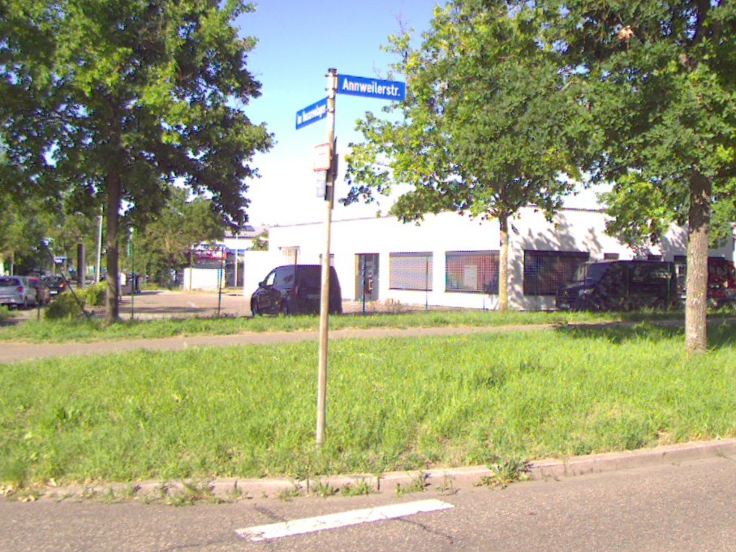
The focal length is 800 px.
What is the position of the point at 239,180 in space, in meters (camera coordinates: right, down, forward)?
(-3.53, -2.53, 21.92)

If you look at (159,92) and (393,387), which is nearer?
(393,387)

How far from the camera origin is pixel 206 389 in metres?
9.04

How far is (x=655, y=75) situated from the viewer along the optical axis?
11426 millimetres

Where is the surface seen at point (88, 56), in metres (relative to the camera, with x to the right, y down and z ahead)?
(-5.43, -4.09, 15.37)

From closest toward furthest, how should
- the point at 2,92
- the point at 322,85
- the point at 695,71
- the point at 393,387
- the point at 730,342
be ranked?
the point at 322,85 → the point at 393,387 → the point at 695,71 → the point at 730,342 → the point at 2,92

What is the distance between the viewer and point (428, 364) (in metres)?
11.3

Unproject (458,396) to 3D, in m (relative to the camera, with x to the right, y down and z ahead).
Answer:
(0.85, 1.08, 7.49)

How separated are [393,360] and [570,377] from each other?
277 centimetres

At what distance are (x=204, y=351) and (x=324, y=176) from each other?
693 centimetres

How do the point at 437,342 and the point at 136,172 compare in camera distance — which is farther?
the point at 136,172

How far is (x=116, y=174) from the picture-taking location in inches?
718

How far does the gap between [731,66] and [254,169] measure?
11.2 m

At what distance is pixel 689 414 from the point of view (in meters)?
7.53

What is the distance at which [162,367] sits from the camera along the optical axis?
10501 mm

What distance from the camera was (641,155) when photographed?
12.8 metres

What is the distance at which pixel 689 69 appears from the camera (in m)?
11.3

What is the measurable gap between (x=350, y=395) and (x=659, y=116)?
5.93 meters

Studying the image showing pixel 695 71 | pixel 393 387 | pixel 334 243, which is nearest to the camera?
pixel 393 387

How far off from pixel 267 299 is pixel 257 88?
6.43 metres

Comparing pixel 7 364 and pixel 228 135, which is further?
pixel 228 135

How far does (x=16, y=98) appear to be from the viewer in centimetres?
1809

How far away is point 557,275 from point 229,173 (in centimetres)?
1487
